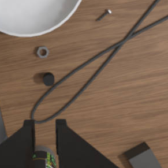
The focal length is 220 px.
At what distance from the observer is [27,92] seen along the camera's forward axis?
33.5 centimetres

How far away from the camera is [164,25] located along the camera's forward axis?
0.343 m

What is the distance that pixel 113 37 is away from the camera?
1.100ft

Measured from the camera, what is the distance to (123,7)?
326mm

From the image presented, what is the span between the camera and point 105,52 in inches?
13.16

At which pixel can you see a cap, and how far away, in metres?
[48,79], 0.314 metres

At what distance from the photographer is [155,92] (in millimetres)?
368

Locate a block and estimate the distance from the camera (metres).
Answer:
(147,167), 0.376 metres

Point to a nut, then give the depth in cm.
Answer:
(41, 55), 31.6 cm

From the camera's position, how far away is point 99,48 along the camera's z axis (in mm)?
336

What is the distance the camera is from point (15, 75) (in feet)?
1.068

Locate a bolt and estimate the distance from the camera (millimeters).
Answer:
(105, 14), 320 millimeters
